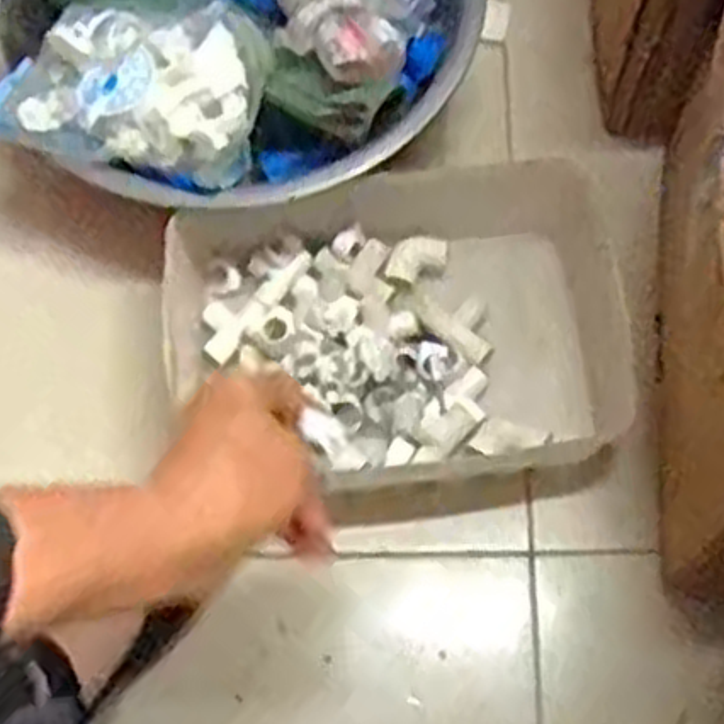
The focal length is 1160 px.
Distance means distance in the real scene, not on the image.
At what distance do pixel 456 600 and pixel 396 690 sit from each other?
67mm

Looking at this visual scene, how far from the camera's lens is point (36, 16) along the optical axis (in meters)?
0.832

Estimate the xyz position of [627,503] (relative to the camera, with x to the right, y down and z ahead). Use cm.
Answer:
(17.5, 9.3, 76.3)

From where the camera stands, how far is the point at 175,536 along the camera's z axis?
1.364ft

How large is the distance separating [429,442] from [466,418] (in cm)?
2.9

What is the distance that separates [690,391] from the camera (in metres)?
0.760

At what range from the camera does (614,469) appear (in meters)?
0.776

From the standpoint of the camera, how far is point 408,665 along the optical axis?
73.9 cm

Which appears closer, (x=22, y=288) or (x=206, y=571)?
(x=206, y=571)

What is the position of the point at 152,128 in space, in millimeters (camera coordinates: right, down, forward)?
(-135, -150, 747)

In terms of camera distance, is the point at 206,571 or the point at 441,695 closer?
the point at 206,571

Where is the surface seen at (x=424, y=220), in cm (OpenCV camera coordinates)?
(4.4, -10.1, 82.5)

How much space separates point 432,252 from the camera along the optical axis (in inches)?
32.19

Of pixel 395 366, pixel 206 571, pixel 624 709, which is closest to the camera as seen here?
pixel 206 571

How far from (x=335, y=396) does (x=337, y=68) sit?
0.215 meters

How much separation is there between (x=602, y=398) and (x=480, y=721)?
232mm

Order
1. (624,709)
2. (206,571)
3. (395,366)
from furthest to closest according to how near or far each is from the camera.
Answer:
(395,366) → (624,709) → (206,571)

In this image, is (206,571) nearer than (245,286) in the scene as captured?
Yes

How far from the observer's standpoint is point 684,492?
0.745 meters

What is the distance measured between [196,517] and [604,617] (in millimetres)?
392

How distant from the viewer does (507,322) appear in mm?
812

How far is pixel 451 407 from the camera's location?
30.02 inches

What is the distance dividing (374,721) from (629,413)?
263 mm
